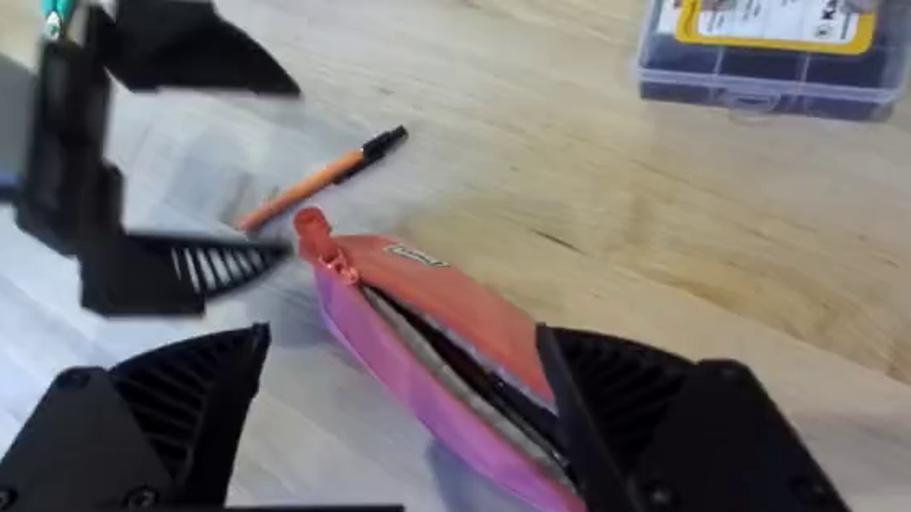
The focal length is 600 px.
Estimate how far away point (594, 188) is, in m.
0.38
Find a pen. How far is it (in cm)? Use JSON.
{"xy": [354, 162], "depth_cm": 43.9}
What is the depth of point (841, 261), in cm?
32.5
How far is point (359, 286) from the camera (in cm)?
32.1
